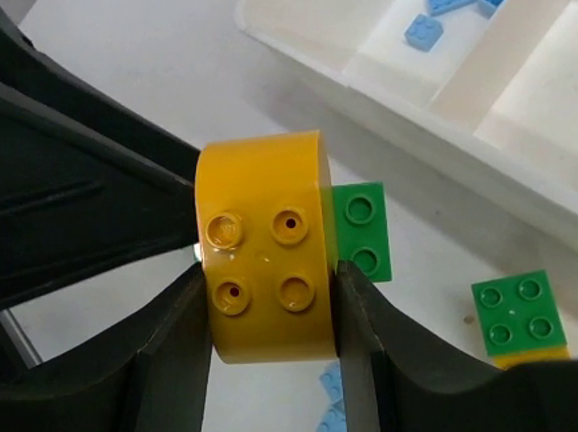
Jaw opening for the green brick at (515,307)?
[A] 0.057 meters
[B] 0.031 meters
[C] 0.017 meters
B
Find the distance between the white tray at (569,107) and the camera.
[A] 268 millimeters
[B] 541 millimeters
A
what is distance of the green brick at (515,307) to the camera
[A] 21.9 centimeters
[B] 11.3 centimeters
A
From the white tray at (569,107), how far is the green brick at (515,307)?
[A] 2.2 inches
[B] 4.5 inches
B
